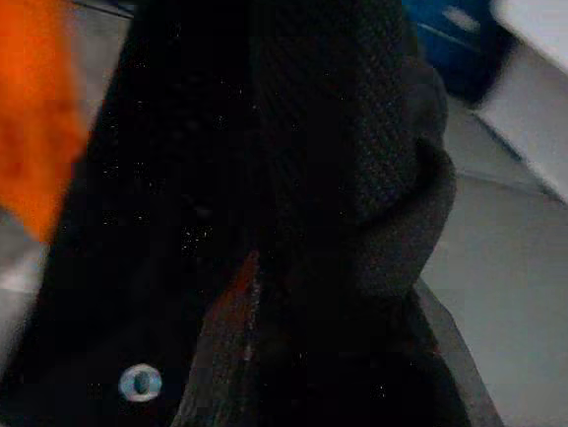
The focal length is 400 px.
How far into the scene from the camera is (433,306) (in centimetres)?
6.5

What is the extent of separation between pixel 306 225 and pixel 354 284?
0.011 m

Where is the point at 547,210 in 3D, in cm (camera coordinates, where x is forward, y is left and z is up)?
(44.2, -29.0, 0.3)

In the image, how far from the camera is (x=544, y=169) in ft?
1.556

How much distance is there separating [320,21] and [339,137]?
0.016 meters

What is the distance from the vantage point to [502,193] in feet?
1.402

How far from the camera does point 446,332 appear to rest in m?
0.063

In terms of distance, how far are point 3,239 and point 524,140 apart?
94.3 centimetres

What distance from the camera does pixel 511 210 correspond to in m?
0.413

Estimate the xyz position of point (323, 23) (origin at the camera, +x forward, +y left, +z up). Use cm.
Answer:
(5.4, -0.5, 2.6)

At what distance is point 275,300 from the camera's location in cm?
6.4

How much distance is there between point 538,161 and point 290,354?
0.521 meters

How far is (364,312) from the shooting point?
60 millimetres

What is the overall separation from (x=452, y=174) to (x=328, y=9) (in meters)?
0.032

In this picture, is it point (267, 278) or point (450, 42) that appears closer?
point (267, 278)

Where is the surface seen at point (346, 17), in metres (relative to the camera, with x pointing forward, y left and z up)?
(0.053, -0.008, 0.026)

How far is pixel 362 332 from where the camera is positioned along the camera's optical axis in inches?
2.38

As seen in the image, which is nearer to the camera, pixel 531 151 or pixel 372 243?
pixel 372 243

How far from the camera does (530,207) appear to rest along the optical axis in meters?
0.432
